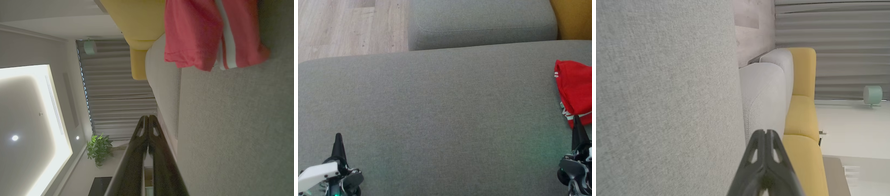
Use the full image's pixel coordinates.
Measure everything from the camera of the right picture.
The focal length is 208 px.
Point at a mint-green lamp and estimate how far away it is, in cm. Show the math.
Position in the image: (872, 94)
Endpoints: (872, 85), (872, 106)
Size in the image = 106 - 85 = 21 px
True size ≈ 31.9 cm
Depth = focal length * true size / size in the image = 208 * 31.9 / 21 = 316.0 cm
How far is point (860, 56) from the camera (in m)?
3.421
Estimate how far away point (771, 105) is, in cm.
89.1
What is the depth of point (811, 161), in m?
1.419
